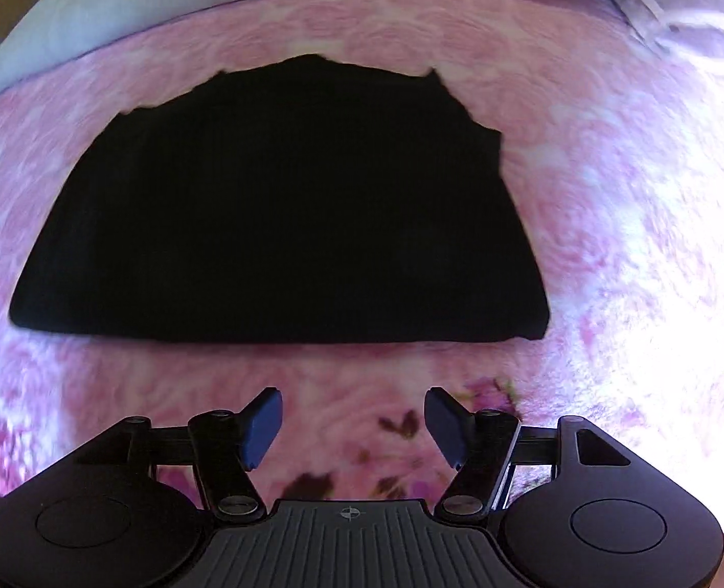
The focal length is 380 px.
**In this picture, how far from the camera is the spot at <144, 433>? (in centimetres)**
It's about 7.6 centimetres away.

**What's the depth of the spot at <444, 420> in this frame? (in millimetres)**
Estimated at 109 millimetres.

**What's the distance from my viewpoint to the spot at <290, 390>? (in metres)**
0.291 metres.

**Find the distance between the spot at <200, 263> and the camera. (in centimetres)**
It's about 31.1 centimetres away.

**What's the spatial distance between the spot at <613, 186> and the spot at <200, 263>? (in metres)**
It comes to 0.437 metres.

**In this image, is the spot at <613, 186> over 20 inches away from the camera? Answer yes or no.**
no

